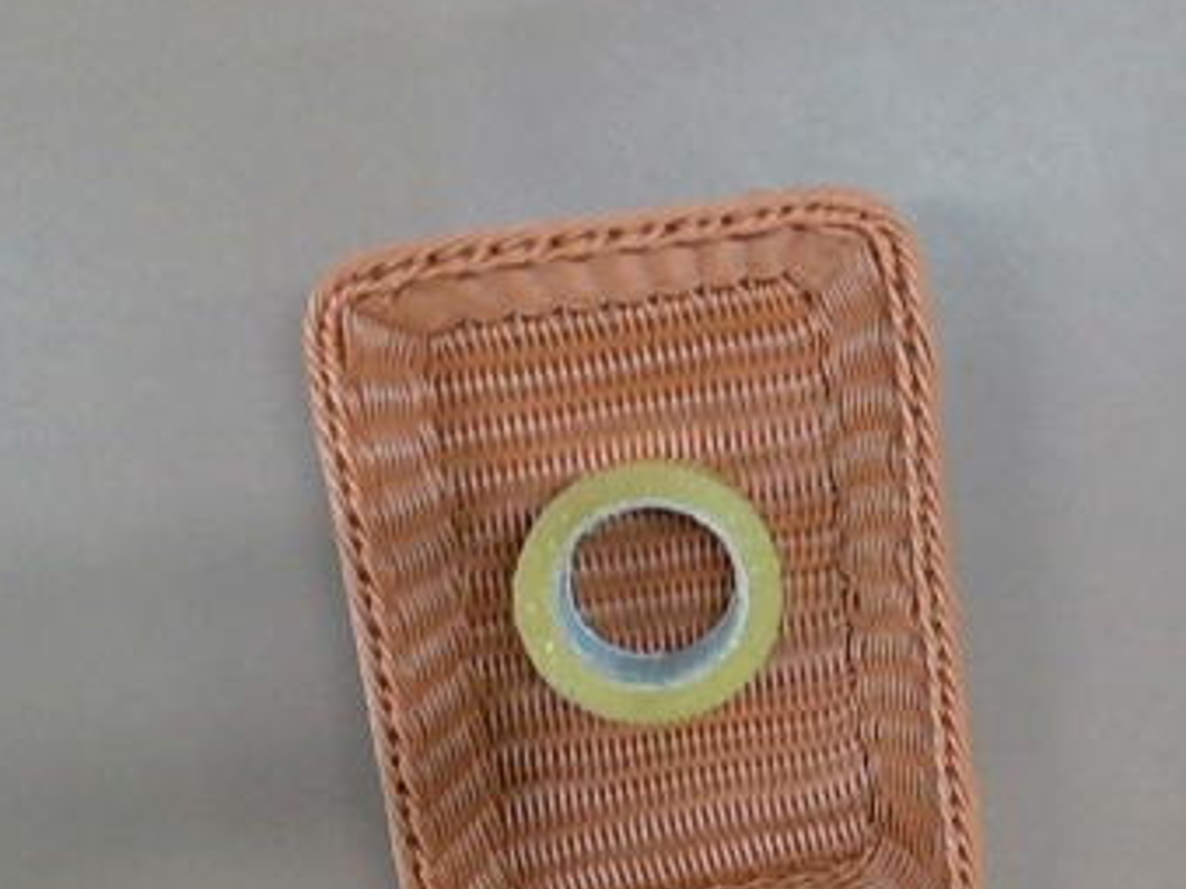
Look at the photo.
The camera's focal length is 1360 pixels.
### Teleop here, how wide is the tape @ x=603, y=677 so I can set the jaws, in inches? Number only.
4.4

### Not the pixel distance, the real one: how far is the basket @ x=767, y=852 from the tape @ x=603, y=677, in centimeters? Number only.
12.7

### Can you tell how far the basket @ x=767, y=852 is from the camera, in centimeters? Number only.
63.8

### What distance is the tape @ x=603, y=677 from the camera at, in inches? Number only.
22.7

